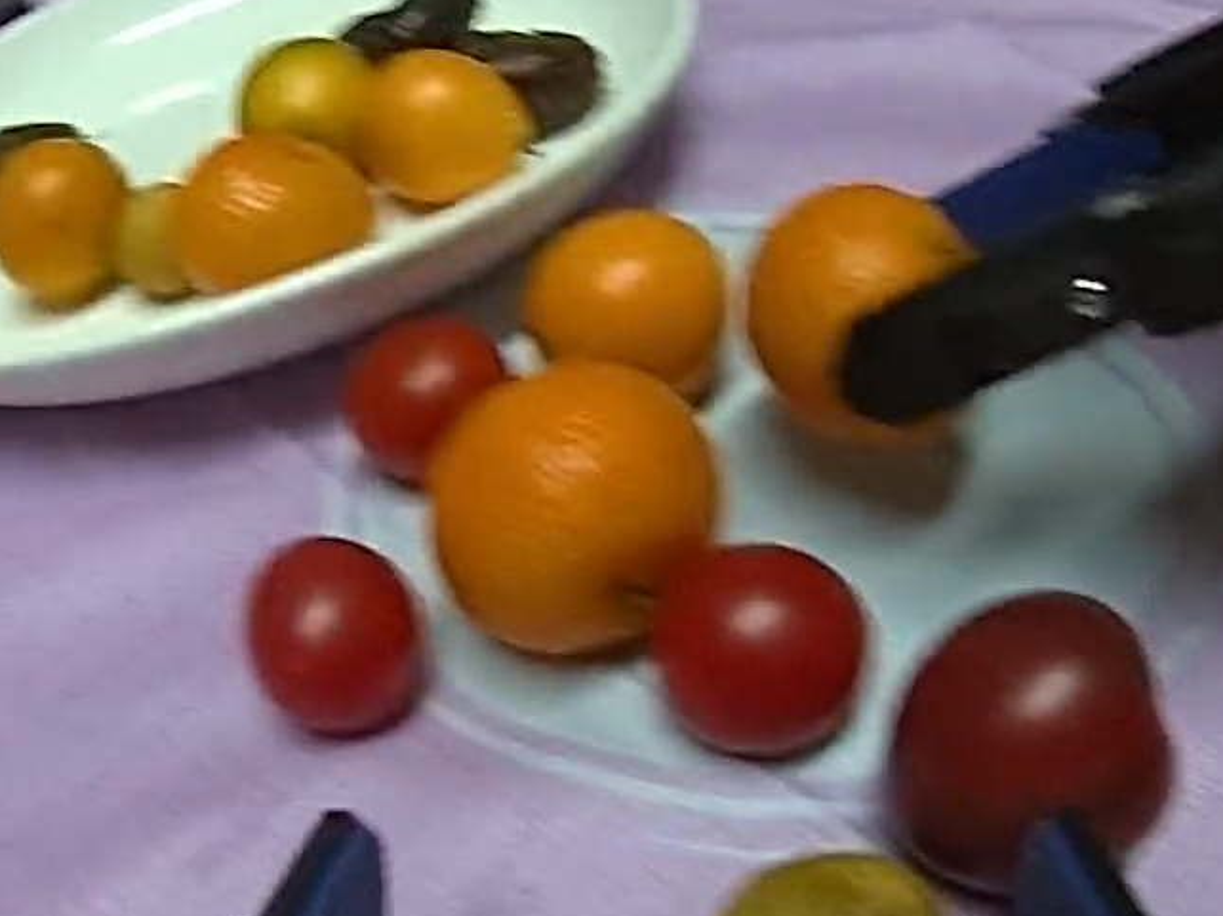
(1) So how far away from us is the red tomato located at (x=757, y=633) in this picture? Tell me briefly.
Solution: About 0.155 metres from the camera.
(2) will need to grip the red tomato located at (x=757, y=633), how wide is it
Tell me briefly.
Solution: I'd estimate 0.029 metres.
